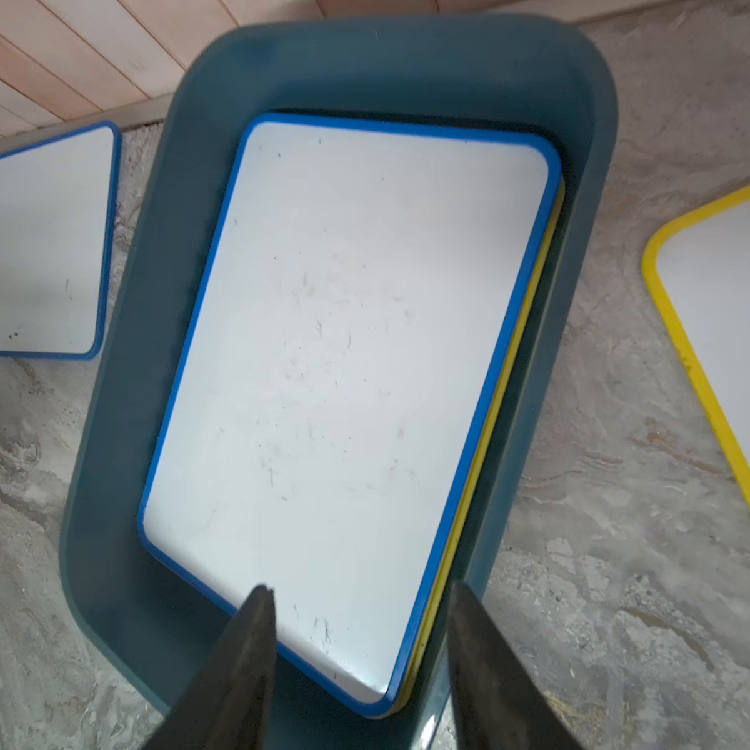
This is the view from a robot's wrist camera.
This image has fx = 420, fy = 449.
Q: Determine how far the end effector tips are from the blue-framed whiteboard at (339, 357).
A: Measured at the fingertips, my distance to the blue-framed whiteboard at (339, 357) is 16.5 centimeters.
